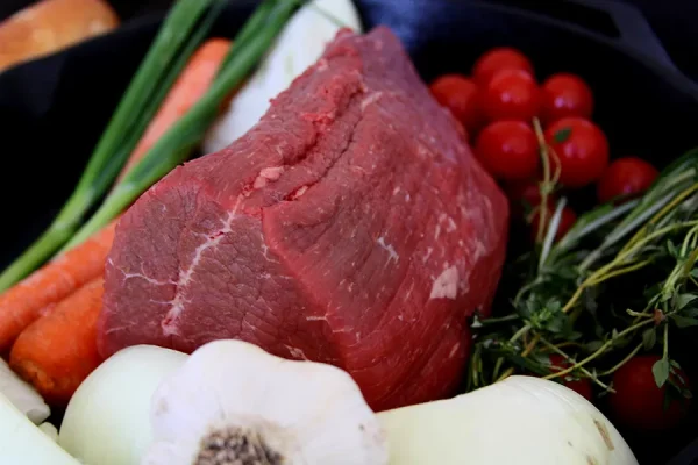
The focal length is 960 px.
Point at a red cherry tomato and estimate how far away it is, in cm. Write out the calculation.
Position in the image: (643, 396)
Endpoints: (620, 367), (667, 427)
Size in the image = sqrt((667 - 620)^2 + (427 - 367)^2) = 76 px
Physical size ≈ 2.7 cm
Depth = focal length * physical size / size in the image = 960 * 2.7 / 76 = 34.1 cm
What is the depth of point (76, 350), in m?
0.357
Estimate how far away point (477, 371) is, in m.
0.350
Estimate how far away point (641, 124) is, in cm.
44.1
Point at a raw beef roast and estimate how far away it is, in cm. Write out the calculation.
Position in the image: (322, 234)
Endpoints: (106, 293), (497, 188)
Size in the image = sqrt((497 - 106)^2 + (293 - 188)^2) = 405 px
Physical size ≈ 13.6 cm
Depth = focal length * physical size / size in the image = 960 * 13.6 / 405 = 32.2 cm
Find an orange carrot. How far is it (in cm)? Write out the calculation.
Position in the image: (182, 95)
Endpoints: (118, 180), (225, 38)
Size in the image = sqrt((225 - 118)^2 + (180 - 38)^2) = 178 px
Physical size ≈ 8.9 cm
Depth = focal length * physical size / size in the image = 960 * 8.9 / 178 = 48.0 cm
